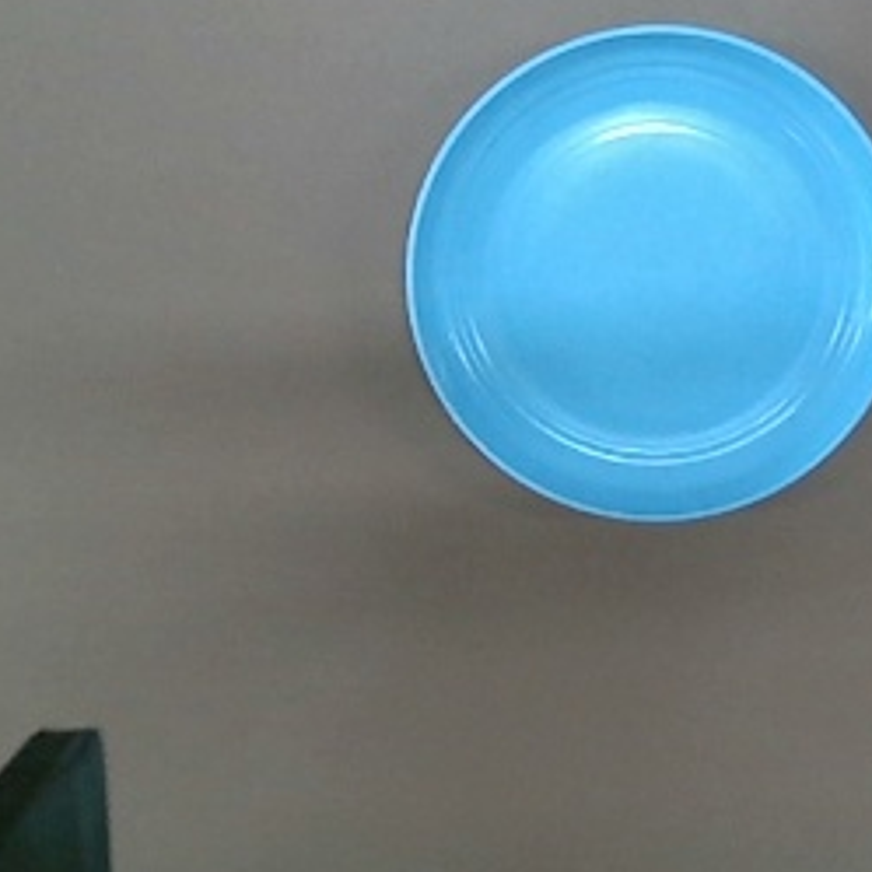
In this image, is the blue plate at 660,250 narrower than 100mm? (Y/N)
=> N
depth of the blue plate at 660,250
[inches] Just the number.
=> 21.6
